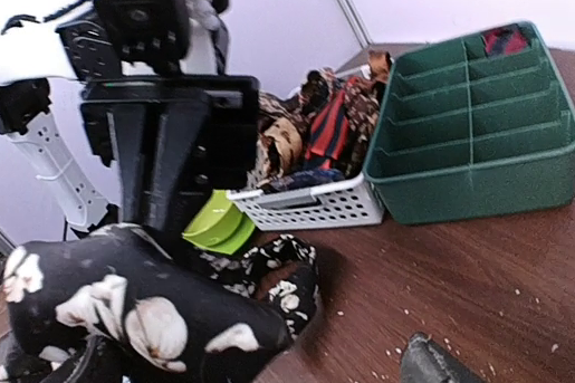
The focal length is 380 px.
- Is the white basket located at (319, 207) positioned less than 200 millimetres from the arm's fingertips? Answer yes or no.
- No.
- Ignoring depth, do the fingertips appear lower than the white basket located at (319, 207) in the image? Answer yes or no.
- Yes.
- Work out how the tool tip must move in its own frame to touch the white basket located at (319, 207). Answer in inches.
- Move the gripper 3.1 inches right, 5.9 inches down and 13.0 inches forward.
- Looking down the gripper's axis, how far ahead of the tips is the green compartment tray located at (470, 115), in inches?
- Approximately 12.2 inches.
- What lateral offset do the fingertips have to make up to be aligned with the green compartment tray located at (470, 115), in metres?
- Just about 0.247 metres right.
